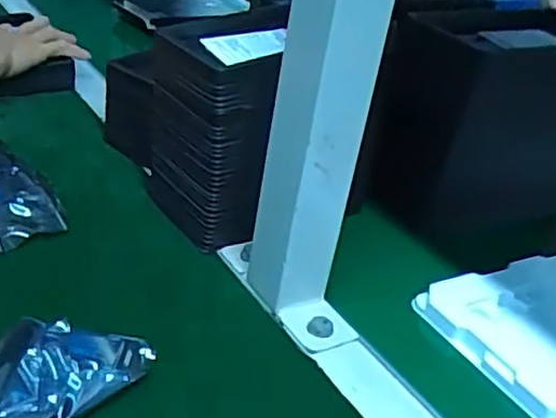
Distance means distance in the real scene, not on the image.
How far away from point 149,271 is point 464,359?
22.2 cm

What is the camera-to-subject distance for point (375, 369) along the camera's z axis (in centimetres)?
44.3

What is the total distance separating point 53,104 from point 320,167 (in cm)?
39.8

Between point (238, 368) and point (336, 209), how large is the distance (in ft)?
0.39

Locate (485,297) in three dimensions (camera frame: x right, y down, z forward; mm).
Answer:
(146, 63, 519)

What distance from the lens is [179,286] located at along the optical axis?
1.593 ft

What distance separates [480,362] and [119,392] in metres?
0.23

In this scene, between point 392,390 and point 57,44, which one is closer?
point 392,390

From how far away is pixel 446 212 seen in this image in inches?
24.51

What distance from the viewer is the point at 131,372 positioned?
389 mm

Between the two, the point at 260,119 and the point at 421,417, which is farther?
the point at 260,119

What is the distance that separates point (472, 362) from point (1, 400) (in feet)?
0.97

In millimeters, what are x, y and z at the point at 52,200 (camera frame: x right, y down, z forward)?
(-182, -7, 541)

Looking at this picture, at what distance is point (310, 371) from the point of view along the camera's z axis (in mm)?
429

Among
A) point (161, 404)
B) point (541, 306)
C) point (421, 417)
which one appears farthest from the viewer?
point (541, 306)

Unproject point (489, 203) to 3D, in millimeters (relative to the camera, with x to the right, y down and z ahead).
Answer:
(186, -5, 646)

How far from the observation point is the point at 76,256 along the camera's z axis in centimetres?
49.5

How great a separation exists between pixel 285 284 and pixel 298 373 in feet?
0.20

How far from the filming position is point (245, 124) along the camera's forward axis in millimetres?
481

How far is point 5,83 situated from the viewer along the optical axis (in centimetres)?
66.7

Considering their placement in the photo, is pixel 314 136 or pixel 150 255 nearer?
pixel 314 136

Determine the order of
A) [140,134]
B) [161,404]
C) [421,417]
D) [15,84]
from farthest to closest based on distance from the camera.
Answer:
[15,84]
[140,134]
[421,417]
[161,404]

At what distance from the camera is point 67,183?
22.72 inches
